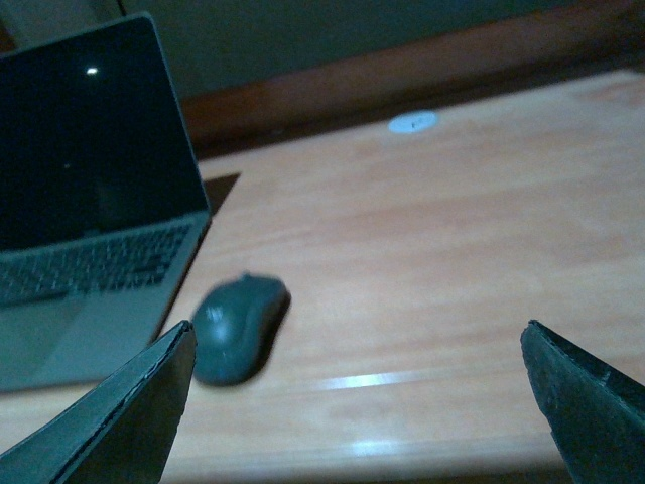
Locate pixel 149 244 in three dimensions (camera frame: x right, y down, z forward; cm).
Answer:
(-17.8, -0.2, 41.2)

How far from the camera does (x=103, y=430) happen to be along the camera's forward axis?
6.5cm

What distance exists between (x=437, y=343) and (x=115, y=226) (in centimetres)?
38.5

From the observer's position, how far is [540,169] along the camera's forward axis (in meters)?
0.380

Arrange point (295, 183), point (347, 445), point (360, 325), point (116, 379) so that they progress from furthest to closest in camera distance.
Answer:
point (295, 183) → point (360, 325) → point (347, 445) → point (116, 379)

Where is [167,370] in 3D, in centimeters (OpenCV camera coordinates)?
(-3.3, 2.6, 8.4)

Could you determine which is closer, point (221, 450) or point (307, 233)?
point (221, 450)

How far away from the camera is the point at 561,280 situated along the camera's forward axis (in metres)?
0.264

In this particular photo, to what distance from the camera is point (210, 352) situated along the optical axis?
0.245m

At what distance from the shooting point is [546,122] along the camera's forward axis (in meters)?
0.455

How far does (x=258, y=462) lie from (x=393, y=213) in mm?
243

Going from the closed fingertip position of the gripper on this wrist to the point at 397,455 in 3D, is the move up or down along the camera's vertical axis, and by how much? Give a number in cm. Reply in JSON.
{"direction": "down", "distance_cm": 8.1}

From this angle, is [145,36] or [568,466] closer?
[568,466]

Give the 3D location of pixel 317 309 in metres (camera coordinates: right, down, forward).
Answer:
(-0.004, 0.046, 0.294)

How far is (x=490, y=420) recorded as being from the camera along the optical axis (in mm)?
200

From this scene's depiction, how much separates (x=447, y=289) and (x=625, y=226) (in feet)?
0.468

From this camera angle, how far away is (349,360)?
25.0 centimetres

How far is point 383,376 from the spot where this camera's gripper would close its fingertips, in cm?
14.8

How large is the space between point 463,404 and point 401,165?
29.8cm

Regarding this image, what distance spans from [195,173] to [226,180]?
0.327 feet

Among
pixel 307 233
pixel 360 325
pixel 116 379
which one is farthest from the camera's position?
pixel 307 233

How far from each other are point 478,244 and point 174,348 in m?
0.274

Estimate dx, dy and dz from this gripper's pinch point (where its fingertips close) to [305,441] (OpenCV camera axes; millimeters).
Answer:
(-17, 82, 113)

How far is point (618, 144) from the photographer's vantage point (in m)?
0.385

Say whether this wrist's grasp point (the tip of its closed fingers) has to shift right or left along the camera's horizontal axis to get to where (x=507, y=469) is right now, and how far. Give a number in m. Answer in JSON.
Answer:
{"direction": "right", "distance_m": 0.079}

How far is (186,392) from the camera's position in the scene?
9.5 cm

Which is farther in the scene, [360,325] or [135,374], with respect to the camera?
[360,325]
